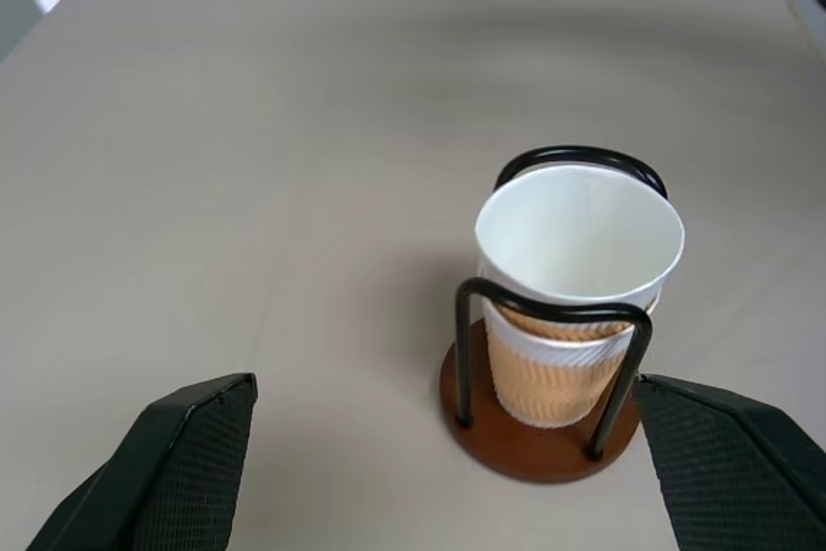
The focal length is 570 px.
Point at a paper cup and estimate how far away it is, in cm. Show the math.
Location: (549, 381)
Edges: (490, 359), (609, 382)
Size in the image = sqrt((609 - 490)^2 + (382 - 359)^2) = 121 px
Actual size ≈ 5.0 cm
Distance from the camera = focal length * actual size / size in the image = 570 * 5.0 / 121 = 23.6 cm
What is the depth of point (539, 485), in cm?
26.6
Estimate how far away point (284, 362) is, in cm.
31.7
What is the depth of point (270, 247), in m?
0.371
